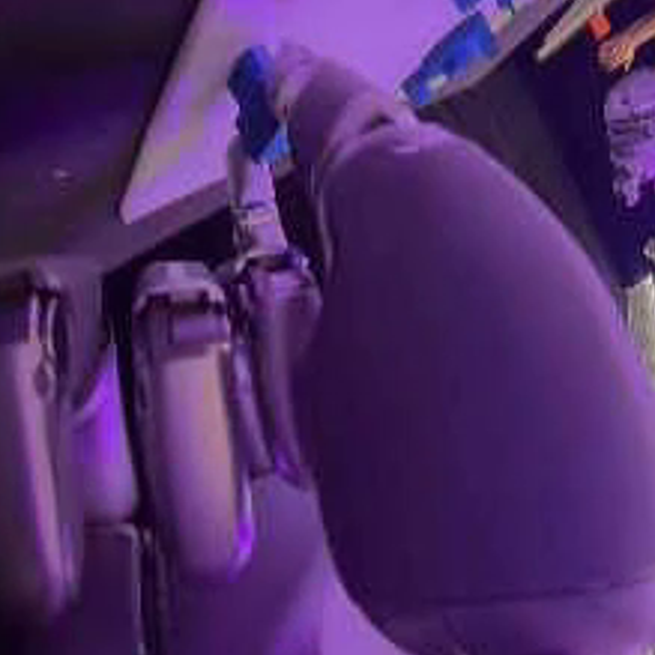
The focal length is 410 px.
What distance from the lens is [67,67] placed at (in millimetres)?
82

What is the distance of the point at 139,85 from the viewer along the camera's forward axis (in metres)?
0.107

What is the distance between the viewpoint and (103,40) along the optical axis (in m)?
0.083

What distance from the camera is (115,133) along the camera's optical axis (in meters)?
0.119

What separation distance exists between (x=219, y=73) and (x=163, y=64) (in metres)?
0.020

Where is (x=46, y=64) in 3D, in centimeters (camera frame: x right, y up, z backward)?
(-7.1, 4.7, -7.6)

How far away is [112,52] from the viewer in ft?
0.290

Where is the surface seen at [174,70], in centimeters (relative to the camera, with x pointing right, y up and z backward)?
(-4.8, 6.1, -10.8)

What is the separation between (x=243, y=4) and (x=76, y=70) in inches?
1.90

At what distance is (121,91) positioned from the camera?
0.104m

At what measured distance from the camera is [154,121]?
4.83 inches

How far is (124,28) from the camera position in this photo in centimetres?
8.4

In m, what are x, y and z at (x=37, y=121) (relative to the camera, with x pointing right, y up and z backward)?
(-0.082, 0.041, -0.090)

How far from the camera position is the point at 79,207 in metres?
0.141
